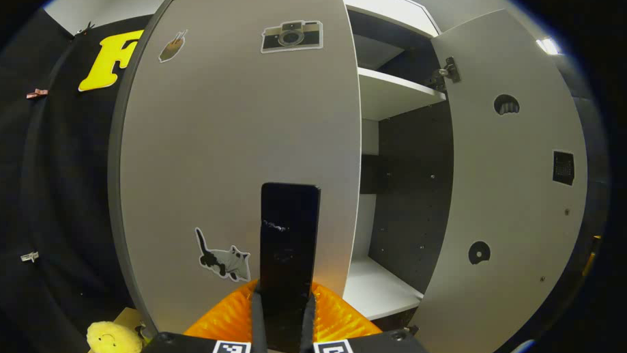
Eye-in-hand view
### I'd like to know the distance between the surface at (x=280, y=257) and the surface at (x=224, y=309). A rough figure will do.
5 centimetres

### Give the depth of the surface at (x=346, y=258) relative to the camera. A rough figure will do.
15 centimetres

### depth from camera for the surface at (x=183, y=178)
A rough figure will do.
14 centimetres

### In this image, which is closer: the surface at (x=200, y=302) or the surface at (x=224, y=309)?
The surface at (x=224, y=309)

### How do the surface at (x=245, y=324) and the surface at (x=278, y=51) compare, which is closer to the camera?
The surface at (x=245, y=324)

### At what distance from the camera does the surface at (x=280, y=257) appear? A rough figure will do.
10 centimetres

